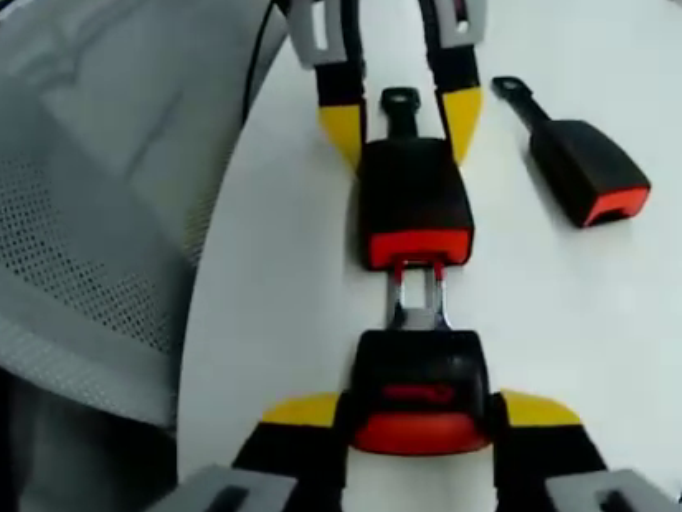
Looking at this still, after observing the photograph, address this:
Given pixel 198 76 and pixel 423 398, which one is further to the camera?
pixel 198 76

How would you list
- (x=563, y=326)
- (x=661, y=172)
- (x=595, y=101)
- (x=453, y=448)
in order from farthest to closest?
1. (x=595, y=101)
2. (x=661, y=172)
3. (x=563, y=326)
4. (x=453, y=448)

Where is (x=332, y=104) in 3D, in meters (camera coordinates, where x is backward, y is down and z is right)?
(-0.161, -0.074, -0.006)

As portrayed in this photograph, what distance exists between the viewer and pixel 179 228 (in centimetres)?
20.6

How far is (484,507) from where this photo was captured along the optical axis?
4.09 inches

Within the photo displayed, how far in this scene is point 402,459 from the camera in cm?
12.2

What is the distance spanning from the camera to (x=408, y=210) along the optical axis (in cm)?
14.6

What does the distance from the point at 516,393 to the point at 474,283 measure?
0.067 metres

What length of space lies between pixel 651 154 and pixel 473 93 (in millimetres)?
175

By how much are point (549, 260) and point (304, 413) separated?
0.452 ft

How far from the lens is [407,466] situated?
4.72 inches

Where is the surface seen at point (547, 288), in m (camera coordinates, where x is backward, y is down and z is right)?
(-0.147, 0.017, 0.099)

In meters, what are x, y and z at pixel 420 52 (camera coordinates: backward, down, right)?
(-0.284, -0.193, 0.068)

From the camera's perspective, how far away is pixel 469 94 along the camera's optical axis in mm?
150

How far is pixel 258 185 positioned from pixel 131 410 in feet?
0.493

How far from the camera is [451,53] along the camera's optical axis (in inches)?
5.45

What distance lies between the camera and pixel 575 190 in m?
0.151

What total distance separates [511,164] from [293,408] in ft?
0.603

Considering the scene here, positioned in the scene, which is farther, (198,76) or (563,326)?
(198,76)

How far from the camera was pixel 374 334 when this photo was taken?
0.426 ft

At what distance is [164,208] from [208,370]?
0.337ft

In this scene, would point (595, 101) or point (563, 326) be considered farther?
point (595, 101)

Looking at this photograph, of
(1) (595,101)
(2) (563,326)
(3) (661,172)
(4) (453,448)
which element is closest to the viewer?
(4) (453,448)
